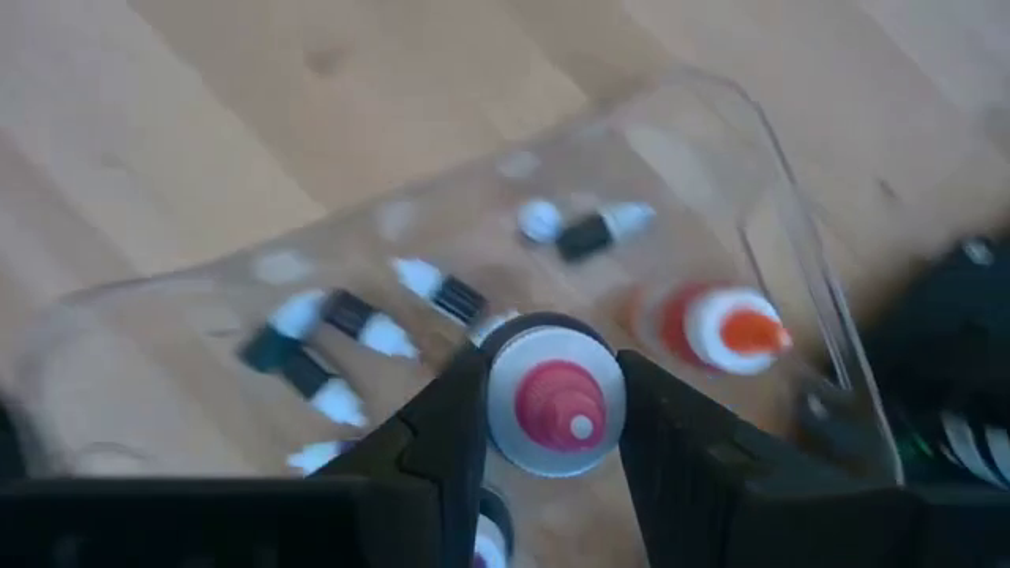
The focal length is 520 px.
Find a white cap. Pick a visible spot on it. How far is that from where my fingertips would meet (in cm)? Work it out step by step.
Where the fingertips would meet: at (552, 370), depth ~ 10.9 cm
White cap: at (542, 223), depth ~ 26.0 cm
Forward = object depth - fingertip depth = 26.0 - 10.9 = 15.1 cm
Right of the fingertips ~ 0.9 cm
Down from the fingertips ~ -4.8 cm
Total distance = sqrt(forward**2 + right**2 + down**2) = sqrt(15.1**2 + 0.9**2 + (-4.8)**2) = 15.9 cm
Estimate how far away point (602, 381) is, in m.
0.09
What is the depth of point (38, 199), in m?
0.26
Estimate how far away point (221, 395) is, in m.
0.26
